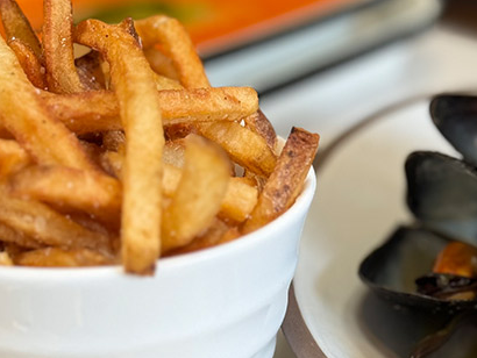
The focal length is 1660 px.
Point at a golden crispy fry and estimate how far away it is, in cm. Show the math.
Location: (137, 140)
Opposite edges: (119, 26), (151, 272)
Size in pixels = sqrt((151 - 119)^2 + (272 - 26)^2) = 248 px
True size ≈ 6.4 cm
Distance = focal length * true size / size in pixels = 1660 * 6.4 / 248 = 42.8 cm
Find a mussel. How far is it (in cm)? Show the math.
Location: (446, 241)
Opposite edges: (417, 309), (474, 170)
Size in pixels = sqrt((474 - 417)^2 + (309 - 170)^2) = 150 px
True size ≈ 5.1 cm
Distance = focal length * true size / size in pixels = 1660 * 5.1 / 150 = 56.4 cm
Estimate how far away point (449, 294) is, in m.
0.534
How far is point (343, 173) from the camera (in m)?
0.622
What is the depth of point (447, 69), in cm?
79.4
